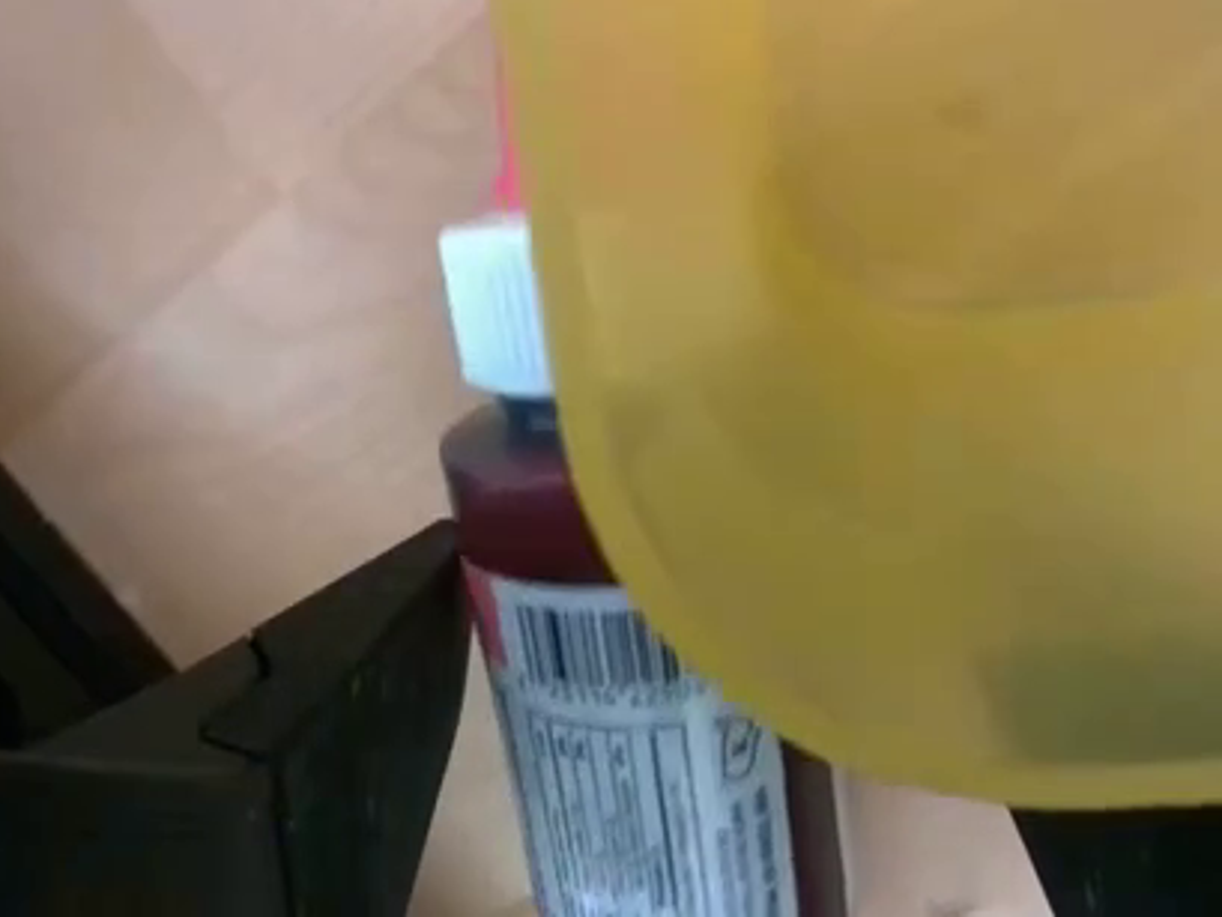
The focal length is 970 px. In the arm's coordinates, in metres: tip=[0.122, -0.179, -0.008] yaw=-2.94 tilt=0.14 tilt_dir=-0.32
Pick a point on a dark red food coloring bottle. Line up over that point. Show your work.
Dark red food coloring bottle: at (596, 649)
Spot straight below the gripper: (678, 558)
Gap right in the picture ≈ -0.006 m
Gap up in the picture ≈ 0.004 m
Picture right, in the arm's axes = (cos(yaw), sin(yaw)) = (cos(-2.94), sin(-2.94)) = (-0.980, -0.200)
Picture up, in the arm's axes = (-sin(yaw), cos(yaw)) = (0.200, -0.980)
Move = gap right * picture right + gap up * picture up = -0.006 * (-0.980, -0.200) + 0.004 * (0.200, -0.980) = (0.007, -0.003) m
Goal = tip + move = (0.122, -0.179) + (0.007, -0.003) = (0.129, -0.182) m
Length of the move = sqrt(0.007^2 + (-0.003)^2) = 0.008 m
Lined up already (within 0.02 m)? 0.008 < 0.02, so yes
